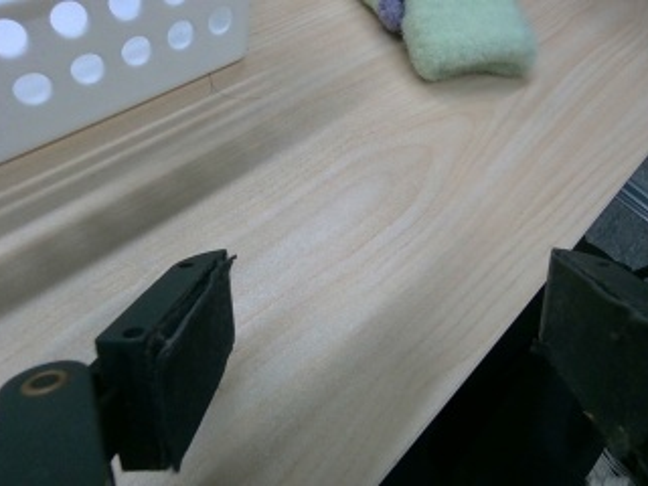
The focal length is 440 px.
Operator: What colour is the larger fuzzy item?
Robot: Pale green
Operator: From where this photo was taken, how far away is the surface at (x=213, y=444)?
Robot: Approx. 4.1 inches
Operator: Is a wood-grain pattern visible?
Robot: Yes, on the tabletop
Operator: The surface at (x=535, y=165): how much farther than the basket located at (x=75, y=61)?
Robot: Approx. 1.7 inches
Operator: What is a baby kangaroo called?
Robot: A joey
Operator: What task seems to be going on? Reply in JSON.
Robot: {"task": "possibly picking up soft fabric items near a basket", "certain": false}
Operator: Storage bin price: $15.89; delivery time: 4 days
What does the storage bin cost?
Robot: The storage bin costs $15.89.
